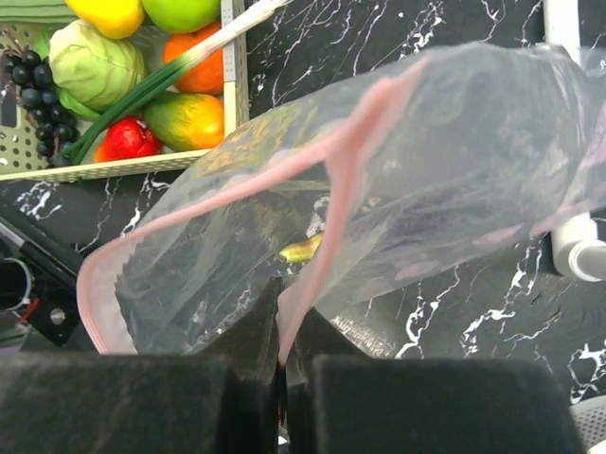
Taking 0.7 metres as the threshold, is the spot at pixel 471,272 beyond it from the camera? Write 1 for yes and 0 for no. 0
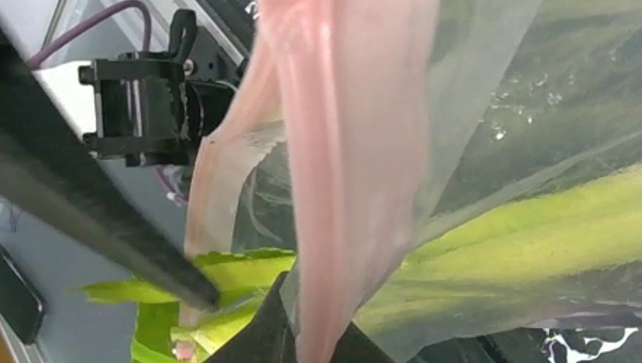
Taking 2 metres as the threshold, is the spot at pixel 28,325 beyond it from the camera? Write 1 for yes and 0 for no. 0
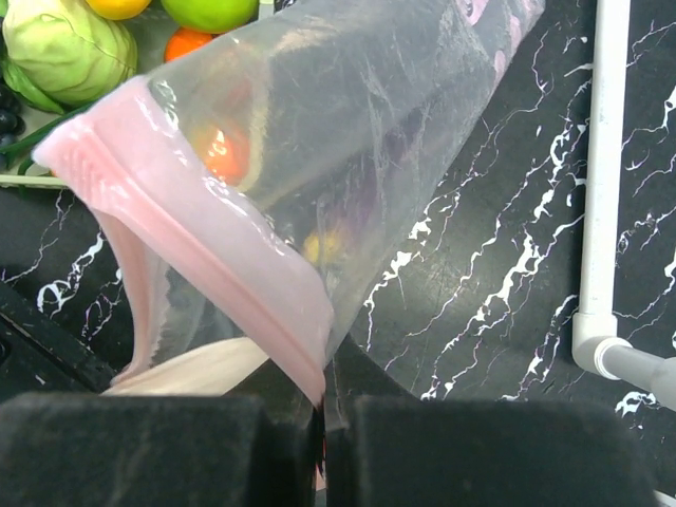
Taking 0.83 metres as the threshold, is the spot at pixel 87,74 beyond it from the camera? Write 1 for yes and 0 for no. 0
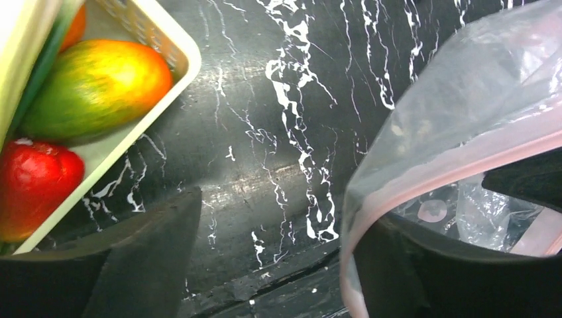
Taking 0.14 metres as the threshold, is the spot at pixel 336,205 beyond it from the camera? Write 1 for yes and 0 for no. 1
